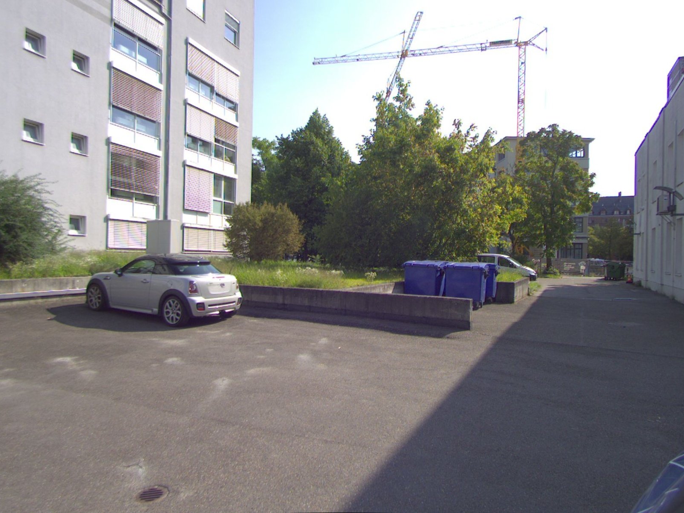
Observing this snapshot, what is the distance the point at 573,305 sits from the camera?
13.9m

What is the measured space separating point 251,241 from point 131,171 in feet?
19.6

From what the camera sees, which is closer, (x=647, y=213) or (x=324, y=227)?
(x=324, y=227)

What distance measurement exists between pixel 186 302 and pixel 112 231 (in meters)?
11.8

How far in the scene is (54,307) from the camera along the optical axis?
9.47m

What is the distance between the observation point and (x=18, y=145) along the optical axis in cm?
1449

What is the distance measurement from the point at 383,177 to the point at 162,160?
10666 millimetres

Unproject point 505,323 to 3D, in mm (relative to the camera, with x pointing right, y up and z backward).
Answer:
(3666, -1450, -9566)

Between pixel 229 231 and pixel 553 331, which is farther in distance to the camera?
pixel 229 231

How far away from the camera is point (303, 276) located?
11000 millimetres

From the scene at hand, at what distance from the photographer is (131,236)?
18761 mm

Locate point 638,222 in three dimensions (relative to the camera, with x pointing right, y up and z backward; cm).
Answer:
(2020, 224, -2890)

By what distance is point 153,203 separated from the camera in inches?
786

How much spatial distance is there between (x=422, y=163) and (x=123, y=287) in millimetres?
11506

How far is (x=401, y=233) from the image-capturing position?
18.2 meters

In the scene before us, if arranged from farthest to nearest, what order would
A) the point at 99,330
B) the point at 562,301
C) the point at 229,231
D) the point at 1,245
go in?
the point at 229,231
the point at 562,301
the point at 1,245
the point at 99,330

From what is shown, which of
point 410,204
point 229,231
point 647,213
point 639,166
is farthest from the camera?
point 639,166

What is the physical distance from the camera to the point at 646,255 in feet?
86.9

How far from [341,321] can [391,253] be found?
9216mm

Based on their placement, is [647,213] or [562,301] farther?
[647,213]

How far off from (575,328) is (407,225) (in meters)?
9.74

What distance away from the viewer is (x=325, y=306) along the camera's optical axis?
31.7 ft

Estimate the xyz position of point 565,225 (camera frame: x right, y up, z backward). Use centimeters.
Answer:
(2087, 279, -3958)
